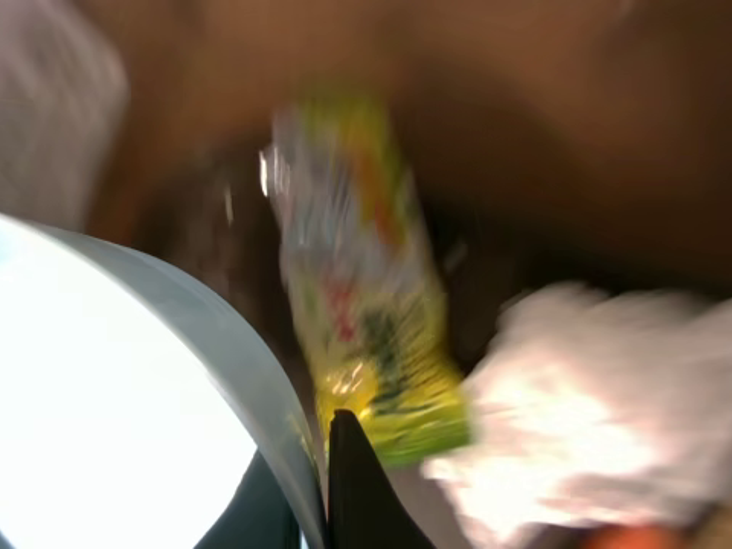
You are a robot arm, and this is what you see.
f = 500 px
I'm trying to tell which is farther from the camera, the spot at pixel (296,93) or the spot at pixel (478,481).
The spot at pixel (296,93) is deeper.

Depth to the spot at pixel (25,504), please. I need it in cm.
Around 12.2 cm.

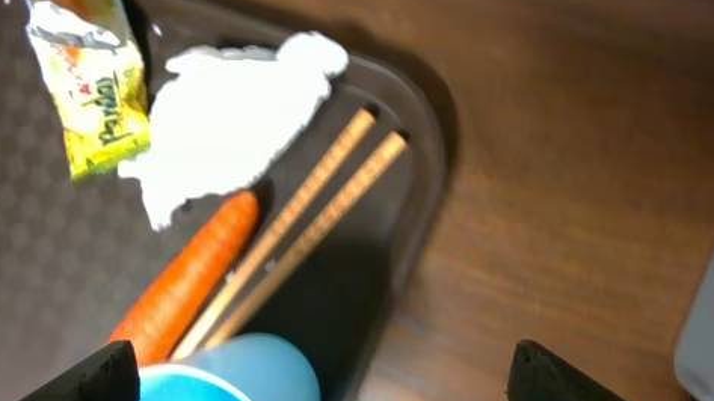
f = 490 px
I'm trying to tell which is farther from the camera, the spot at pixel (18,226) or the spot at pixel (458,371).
The spot at pixel (18,226) is deeper.

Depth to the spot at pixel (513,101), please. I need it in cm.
Around 22.2 cm.

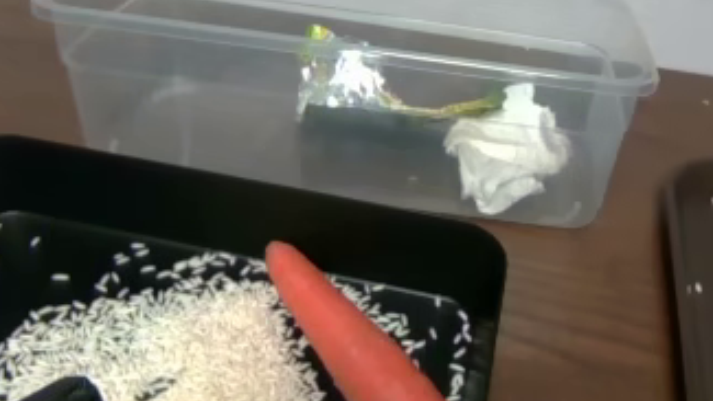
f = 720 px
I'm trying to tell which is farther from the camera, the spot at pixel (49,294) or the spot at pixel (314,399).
The spot at pixel (49,294) is deeper.

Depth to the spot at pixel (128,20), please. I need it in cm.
Around 35.8 cm.

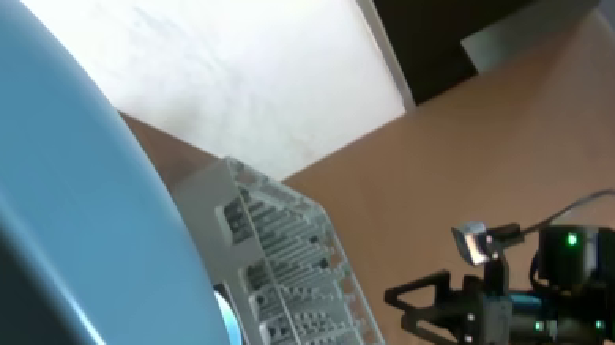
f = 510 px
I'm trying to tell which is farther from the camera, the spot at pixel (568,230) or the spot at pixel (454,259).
The spot at pixel (454,259) is deeper.

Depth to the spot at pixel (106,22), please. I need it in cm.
Around 56.5 cm.

